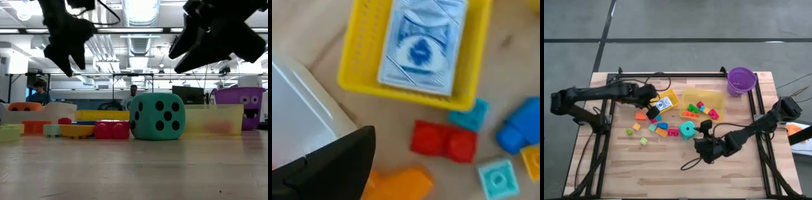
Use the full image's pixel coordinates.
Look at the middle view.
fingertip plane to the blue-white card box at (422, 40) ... 5.1 inches
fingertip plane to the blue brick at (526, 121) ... 4.4 inches
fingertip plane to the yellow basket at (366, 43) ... 5.1 inches
